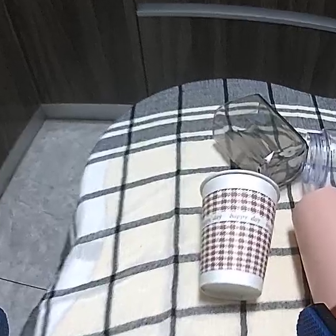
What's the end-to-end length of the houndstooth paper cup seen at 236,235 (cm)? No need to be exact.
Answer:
11
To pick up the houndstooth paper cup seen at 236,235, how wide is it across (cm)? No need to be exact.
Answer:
6
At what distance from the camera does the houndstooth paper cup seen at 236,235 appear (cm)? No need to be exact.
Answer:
27
